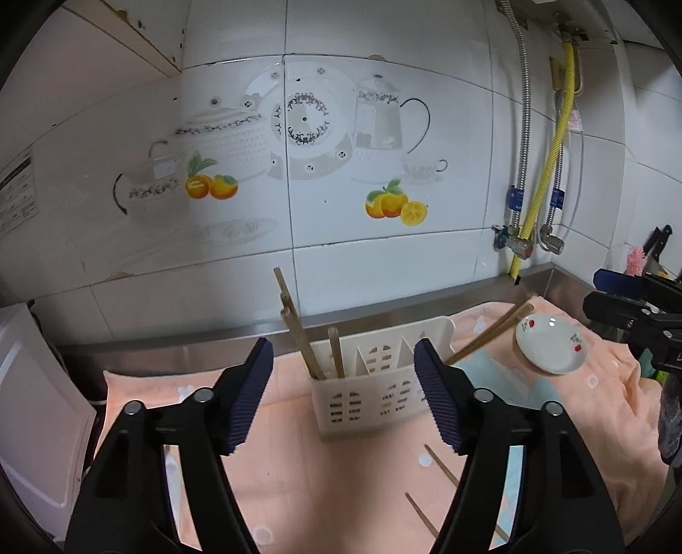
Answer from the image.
checking depth order, point column 249, row 145 or point column 513, row 158 nearer the camera? Tell me briefly.
Point column 249, row 145 is closer.
Measure point column 495, row 368 to point column 405, row 430, straight line. Tell me briefly.
I get 219 mm.
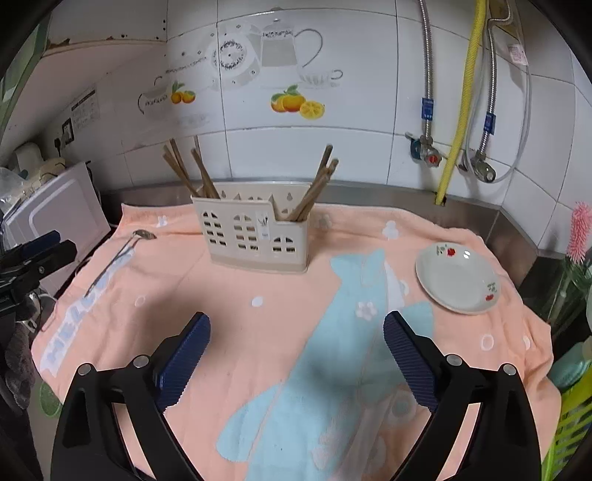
Measure point column 187, row 151 to point column 168, row 198, straight line. Tell me briefly.
I get 130 mm.
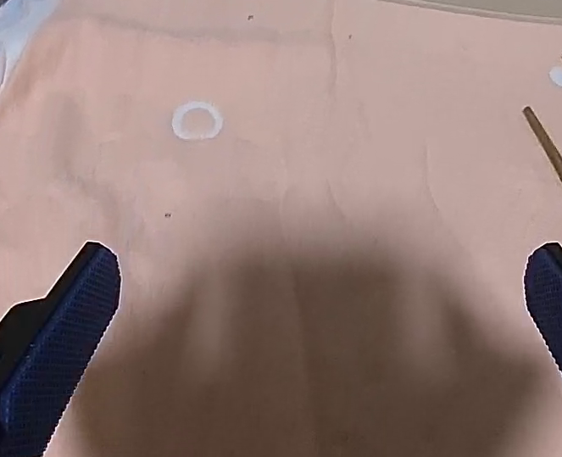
Measure point column 23, row 4 to point column 459, row 226, straight line. Tell me briefly.
I get 284 mm.
